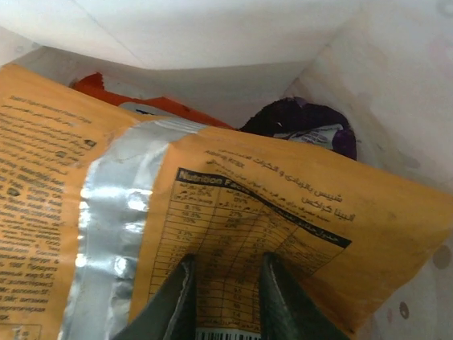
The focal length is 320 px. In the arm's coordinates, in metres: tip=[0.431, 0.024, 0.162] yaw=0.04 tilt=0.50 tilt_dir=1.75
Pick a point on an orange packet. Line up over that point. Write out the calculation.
Orange packet: pixel (299, 204)
Going straight down, the gripper lands at: (229, 270)
Error right in the picture ≈ 0.019 m
Error up in the picture ≈ 0.021 m
Picture right, in the arm's axes = (cos(yaw), sin(yaw)) = (cos(0.04), sin(0.04)) = (0.999, 0.040)
Picture up, in the arm's axes = (-sin(yaw), cos(yaw)) = (-0.040, 0.999)
Move = error right * picture right + error up * picture up = 0.019 * (0.999, 0.040) + 0.021 * (-0.040, 0.999) = (0.018, 0.022) m
Target = tip + move = (0.431, 0.024) + (0.018, 0.022) = (0.449, 0.046) m
Length of the move = sqrt(0.018^2 + 0.022^2) = 0.028 m
Already lined up (within 0.02 m)? 0.028 >= 0.02, so no
